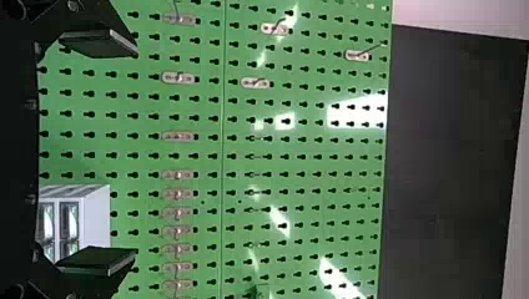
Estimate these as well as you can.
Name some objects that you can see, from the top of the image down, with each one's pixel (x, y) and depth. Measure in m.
- metal pegboard hook: [353, 55], 0.783 m
- metal pegboard hook: [171, 77], 0.681 m
- black panel: [456, 99], 0.945 m
- green pegboard: [241, 153], 0.735 m
- white box: [81, 212], 0.524 m

